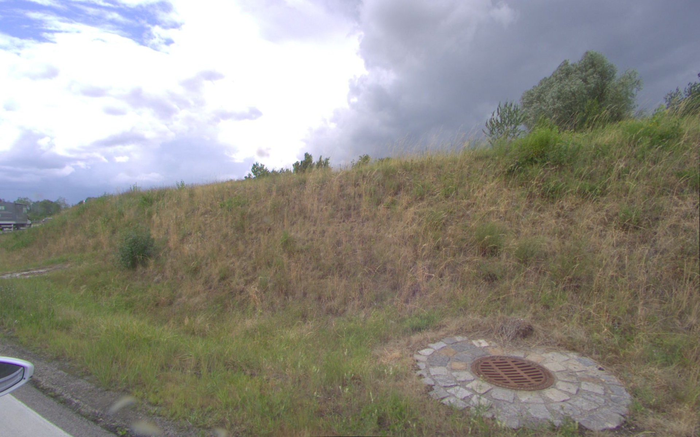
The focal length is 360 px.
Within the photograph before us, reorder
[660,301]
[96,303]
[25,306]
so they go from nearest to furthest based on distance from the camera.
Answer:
[660,301]
[25,306]
[96,303]

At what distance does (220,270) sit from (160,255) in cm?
340

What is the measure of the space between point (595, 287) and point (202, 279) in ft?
26.3

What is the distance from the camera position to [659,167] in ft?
22.1

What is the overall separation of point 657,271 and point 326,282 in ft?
17.0

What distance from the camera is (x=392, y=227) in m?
7.97

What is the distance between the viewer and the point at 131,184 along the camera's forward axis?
61.6ft

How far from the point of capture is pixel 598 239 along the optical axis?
5.82 meters

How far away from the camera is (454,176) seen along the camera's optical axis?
8.85 meters

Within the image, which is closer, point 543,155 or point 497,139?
point 543,155

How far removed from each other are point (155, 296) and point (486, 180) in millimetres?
8158

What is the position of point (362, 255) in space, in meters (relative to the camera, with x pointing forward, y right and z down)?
(7.55, 0.26, 0.61)

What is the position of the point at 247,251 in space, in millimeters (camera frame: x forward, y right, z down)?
(9307, -2686, 668)

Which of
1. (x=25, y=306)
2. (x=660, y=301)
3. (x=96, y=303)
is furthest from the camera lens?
(x=96, y=303)

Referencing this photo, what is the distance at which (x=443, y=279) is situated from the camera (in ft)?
20.4

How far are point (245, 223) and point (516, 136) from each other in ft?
25.3

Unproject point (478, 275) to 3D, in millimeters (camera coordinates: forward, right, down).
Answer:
(5944, 2120, 797)

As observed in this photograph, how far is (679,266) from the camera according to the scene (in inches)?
196

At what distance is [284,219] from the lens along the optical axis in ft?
32.3

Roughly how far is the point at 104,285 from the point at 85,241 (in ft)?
23.5

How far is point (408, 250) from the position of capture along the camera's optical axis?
7.07m

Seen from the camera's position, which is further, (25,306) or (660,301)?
(25,306)

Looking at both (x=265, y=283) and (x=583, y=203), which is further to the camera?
(x=265, y=283)
